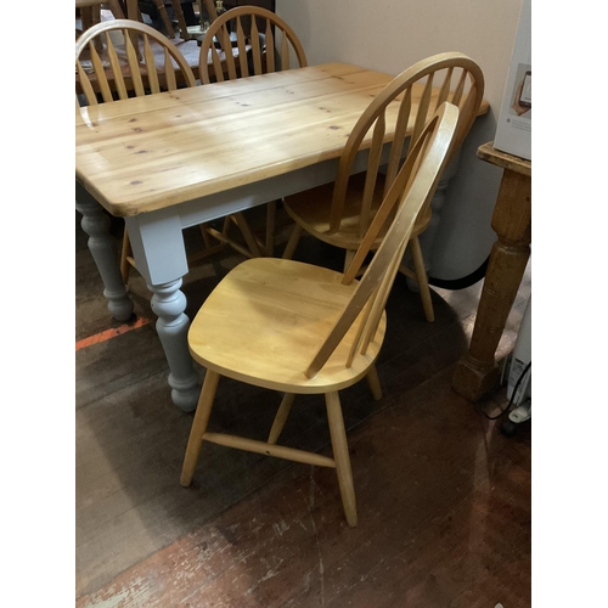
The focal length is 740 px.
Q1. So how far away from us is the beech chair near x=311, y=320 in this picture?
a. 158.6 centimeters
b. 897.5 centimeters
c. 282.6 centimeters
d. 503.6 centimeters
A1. a

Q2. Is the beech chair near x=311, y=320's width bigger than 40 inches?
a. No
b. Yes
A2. a

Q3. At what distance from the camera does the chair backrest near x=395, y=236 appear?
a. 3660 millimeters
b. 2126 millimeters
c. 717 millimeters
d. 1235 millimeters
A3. d

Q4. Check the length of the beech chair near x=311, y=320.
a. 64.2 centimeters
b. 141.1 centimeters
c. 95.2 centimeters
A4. c

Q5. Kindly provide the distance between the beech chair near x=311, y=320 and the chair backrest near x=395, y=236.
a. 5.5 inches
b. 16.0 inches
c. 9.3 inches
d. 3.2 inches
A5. b

